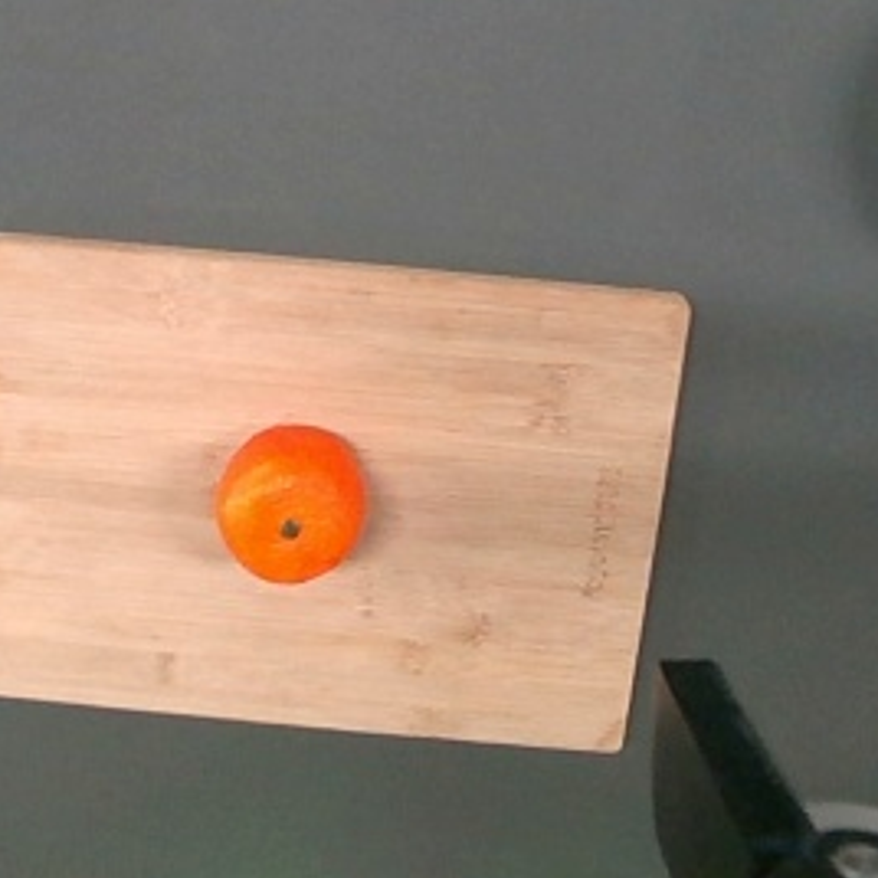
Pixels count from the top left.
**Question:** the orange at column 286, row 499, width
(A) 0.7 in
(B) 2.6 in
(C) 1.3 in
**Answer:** (B) 2.6 in

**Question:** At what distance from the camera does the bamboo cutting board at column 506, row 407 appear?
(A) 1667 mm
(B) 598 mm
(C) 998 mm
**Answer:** (B) 598 mm

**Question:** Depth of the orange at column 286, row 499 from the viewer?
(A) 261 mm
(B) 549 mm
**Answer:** (B) 549 mm

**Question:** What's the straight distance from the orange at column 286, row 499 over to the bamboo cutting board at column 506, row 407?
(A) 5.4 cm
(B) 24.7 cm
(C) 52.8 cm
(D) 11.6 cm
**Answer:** (D) 11.6 cm

